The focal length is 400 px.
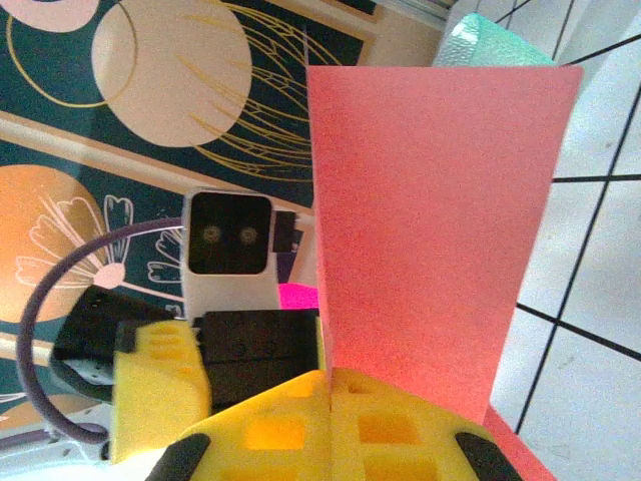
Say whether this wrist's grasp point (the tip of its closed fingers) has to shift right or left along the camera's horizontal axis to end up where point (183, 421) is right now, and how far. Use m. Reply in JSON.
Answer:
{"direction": "left", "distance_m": 0.041}

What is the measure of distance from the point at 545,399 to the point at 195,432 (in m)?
0.264

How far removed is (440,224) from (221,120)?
0.626 m

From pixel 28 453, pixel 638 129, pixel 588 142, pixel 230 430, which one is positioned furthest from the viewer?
pixel 28 453

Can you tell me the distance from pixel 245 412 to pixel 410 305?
0.053 m

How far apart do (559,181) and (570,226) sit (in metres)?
0.042

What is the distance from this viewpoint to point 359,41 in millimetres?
675

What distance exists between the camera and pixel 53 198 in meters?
0.632

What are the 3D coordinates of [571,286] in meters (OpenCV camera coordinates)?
(0.167, 0.028, 0.261)

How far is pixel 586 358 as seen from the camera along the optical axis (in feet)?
0.775

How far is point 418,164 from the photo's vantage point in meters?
0.092

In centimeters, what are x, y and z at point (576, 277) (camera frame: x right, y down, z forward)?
(17.0, 2.1, 26.0)

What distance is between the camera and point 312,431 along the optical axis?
6.4cm

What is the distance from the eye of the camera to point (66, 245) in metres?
0.645

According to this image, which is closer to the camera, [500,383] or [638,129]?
[638,129]

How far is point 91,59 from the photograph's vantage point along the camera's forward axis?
0.613 m

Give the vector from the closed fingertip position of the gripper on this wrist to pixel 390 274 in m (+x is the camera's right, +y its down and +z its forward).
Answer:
(0.016, -0.027, 0.009)

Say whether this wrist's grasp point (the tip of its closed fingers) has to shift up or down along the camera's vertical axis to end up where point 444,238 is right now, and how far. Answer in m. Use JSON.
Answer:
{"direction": "up", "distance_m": 0.036}

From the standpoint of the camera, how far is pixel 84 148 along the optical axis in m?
0.630

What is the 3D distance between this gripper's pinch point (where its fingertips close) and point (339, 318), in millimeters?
20

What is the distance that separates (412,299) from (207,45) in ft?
2.180

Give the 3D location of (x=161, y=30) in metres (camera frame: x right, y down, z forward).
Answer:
(-0.252, -0.341, 0.625)

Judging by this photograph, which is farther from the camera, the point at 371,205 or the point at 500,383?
the point at 500,383

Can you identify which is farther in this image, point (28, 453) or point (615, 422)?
point (28, 453)

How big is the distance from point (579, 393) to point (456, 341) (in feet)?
0.592

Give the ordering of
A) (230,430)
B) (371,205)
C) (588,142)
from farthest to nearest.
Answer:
1. (588,142)
2. (371,205)
3. (230,430)

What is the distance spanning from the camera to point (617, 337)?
222 mm
